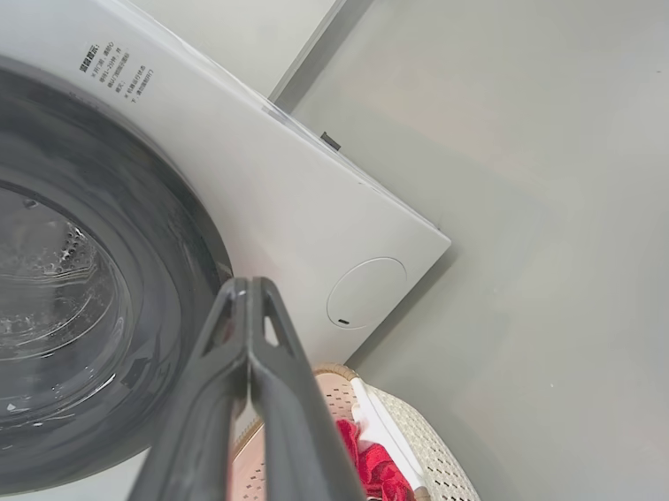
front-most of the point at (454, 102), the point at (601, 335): the point at (601, 335)
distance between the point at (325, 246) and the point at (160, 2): 71.0 cm
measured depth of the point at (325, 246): 49.4 cm
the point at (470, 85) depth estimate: 74.0 cm
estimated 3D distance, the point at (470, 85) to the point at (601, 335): 44.5 cm
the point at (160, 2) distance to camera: 86.8 cm
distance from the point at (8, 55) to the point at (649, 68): 63.4 cm
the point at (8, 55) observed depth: 28.5 cm
